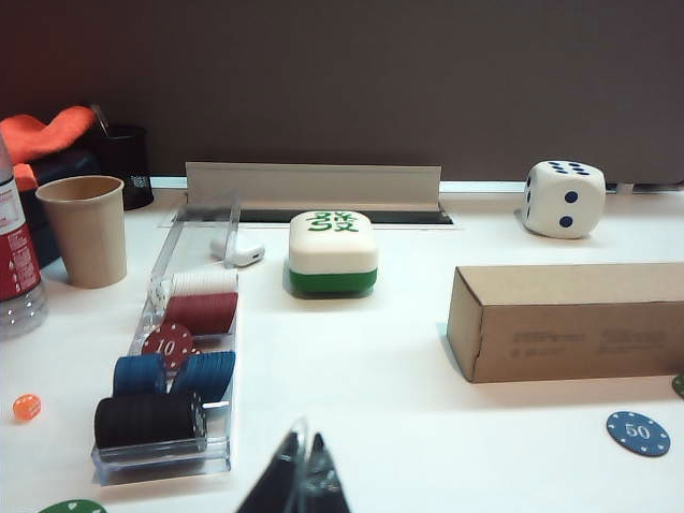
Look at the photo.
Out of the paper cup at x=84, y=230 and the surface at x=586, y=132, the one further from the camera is the surface at x=586, y=132.
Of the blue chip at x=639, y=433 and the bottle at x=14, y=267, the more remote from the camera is the bottle.
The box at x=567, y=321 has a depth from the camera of 35 cm.
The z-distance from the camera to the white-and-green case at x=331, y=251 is 45 cm.
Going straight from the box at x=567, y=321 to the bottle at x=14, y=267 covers 42 cm.
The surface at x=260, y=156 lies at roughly 72 cm from the camera.
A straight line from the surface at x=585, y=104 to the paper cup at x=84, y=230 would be 67 cm long.
